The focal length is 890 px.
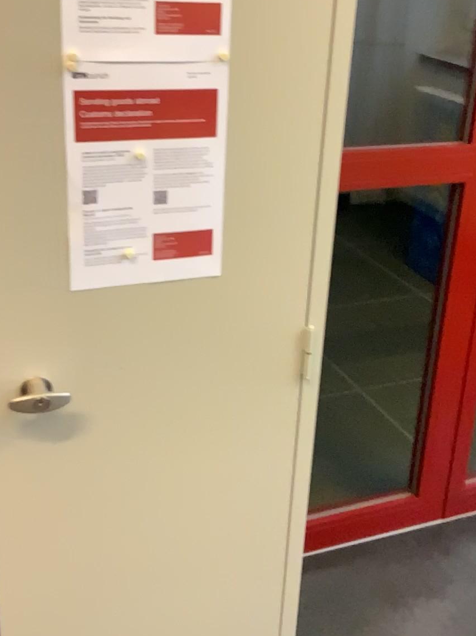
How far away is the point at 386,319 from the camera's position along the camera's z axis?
12.5 feet

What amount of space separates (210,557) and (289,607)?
0.70 feet

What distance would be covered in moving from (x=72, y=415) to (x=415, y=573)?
139 centimetres

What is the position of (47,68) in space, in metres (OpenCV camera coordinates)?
(-0.22, -0.29, 1.05)

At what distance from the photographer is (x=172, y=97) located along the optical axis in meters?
1.13

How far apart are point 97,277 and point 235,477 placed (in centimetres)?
42

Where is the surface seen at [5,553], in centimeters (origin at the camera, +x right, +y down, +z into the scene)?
(-33, 34, 133)

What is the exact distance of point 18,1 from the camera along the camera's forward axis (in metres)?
1.01

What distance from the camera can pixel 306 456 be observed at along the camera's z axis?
146 cm

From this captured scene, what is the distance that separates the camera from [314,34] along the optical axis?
1162 millimetres

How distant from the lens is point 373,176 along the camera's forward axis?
2021mm

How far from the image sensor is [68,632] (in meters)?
1.43

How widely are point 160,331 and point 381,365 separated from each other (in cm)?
227

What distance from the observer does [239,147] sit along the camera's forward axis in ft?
3.90

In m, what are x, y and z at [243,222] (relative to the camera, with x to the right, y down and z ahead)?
(0.01, -0.13, 1.24)

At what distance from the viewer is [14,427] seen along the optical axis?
49.0 inches
